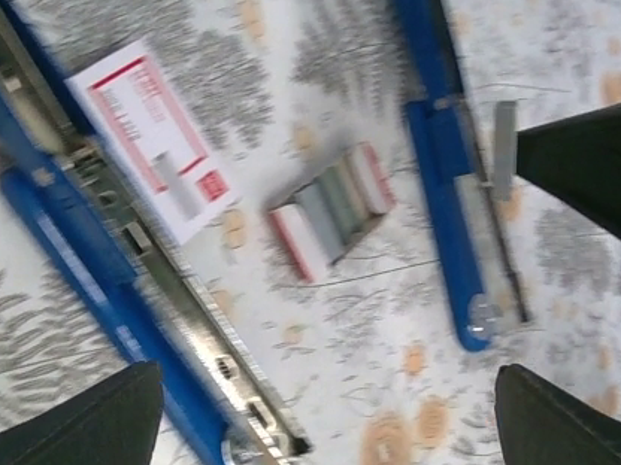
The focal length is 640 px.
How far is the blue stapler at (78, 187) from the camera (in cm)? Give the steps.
Actual size ≈ 3.4 cm
Edges: (26, 223), (113, 164)
Size in pixels = √((113 - 26)² + (223 - 164)²) = 105 px
Distance from the camera = focal length × actual size / size in pixels = 640 × 3.4 / 105 = 20.7 cm
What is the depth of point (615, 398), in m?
0.553
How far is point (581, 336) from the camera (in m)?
0.509
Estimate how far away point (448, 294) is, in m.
0.378
